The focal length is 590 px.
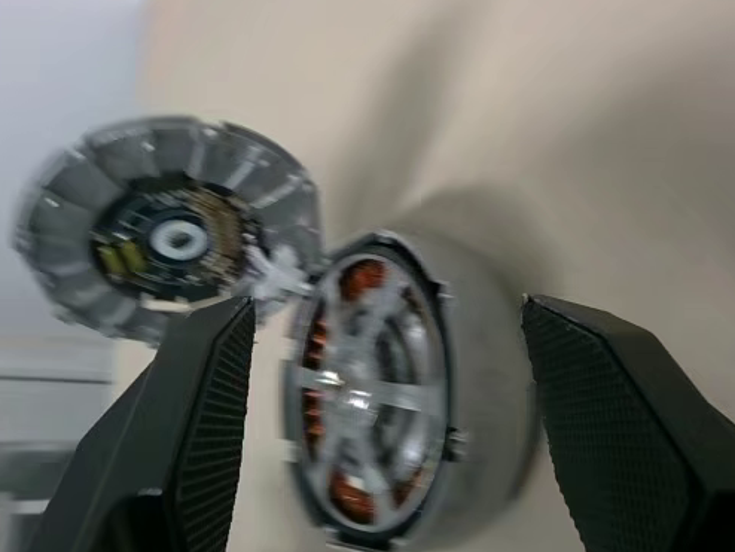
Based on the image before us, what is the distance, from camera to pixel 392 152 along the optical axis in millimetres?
225

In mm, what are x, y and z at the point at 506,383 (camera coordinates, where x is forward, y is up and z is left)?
(147, -26, -34)

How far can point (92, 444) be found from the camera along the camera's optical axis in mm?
65

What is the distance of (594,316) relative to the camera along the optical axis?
0.092 meters

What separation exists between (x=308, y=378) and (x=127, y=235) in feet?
0.267

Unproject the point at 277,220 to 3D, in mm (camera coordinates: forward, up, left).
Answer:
(185, 18, 29)

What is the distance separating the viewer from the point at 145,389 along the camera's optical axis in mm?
70

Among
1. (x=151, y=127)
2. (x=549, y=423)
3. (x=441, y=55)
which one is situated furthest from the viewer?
(x=441, y=55)

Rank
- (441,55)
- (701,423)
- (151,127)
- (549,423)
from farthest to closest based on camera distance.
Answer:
(441,55), (151,127), (549,423), (701,423)

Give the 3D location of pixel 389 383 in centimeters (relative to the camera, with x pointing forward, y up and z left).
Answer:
(17.4, -3.1, -0.6)

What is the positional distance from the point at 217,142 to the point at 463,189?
0.264ft

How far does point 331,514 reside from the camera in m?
0.183

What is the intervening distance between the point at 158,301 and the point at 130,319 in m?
0.011

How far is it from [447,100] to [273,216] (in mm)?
73

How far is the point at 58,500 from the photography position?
0.059 meters

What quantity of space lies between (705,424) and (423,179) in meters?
0.149

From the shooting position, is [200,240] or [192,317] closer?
[192,317]

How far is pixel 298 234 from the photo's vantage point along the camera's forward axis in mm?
193

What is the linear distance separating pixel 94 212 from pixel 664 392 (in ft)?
0.475

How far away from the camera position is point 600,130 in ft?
0.490

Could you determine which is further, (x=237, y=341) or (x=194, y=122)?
(x=194, y=122)

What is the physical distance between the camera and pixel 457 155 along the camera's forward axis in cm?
19.4
